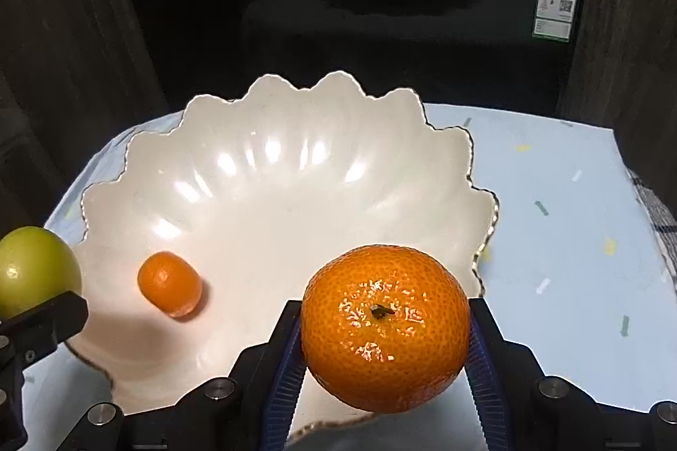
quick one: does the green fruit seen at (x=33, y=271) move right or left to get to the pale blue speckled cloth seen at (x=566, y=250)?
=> right
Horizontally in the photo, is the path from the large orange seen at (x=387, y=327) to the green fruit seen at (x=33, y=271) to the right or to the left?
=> left
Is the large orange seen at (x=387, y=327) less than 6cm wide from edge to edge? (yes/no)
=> yes
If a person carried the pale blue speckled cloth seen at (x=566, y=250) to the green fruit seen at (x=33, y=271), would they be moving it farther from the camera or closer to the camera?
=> closer
